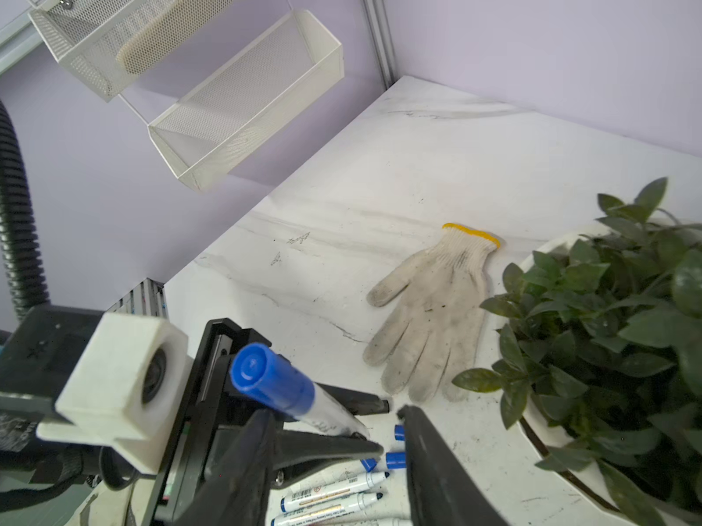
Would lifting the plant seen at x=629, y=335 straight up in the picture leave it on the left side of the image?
no
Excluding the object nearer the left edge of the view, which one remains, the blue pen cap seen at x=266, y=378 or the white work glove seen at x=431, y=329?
the white work glove
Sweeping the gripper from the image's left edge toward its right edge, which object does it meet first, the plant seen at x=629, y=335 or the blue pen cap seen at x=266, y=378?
the blue pen cap
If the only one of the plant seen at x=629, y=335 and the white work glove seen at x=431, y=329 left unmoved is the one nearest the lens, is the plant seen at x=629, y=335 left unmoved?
yes
